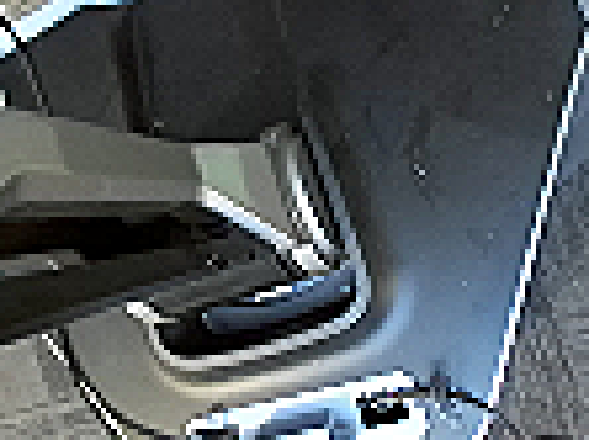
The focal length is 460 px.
**Question:** Say which is more distant from the camera: the spot at pixel [61, 108] or the spot at pixel [533, 225].
**Answer:** The spot at pixel [61, 108].

**Question:** Is the spot at pixel [581, 45] more than 60 centimeters from where the picture was taken? Write 1 for yes and 0 for no.
**Answer:** 0

**Question:** Along the viewing direction, how far away is the spot at pixel [193, 416]? Answer in cm.
**Answer:** 44.6 centimeters.

**Question:** Tell me how much more distant the spot at pixel [469, 87] is than the spot at pixel [135, 230]. Answer in cm.
**Answer:** 9.2 centimeters.

**Question:** Range to the spot at pixel [156, 379]? Answer in cm.
**Answer:** 46.2 centimeters.

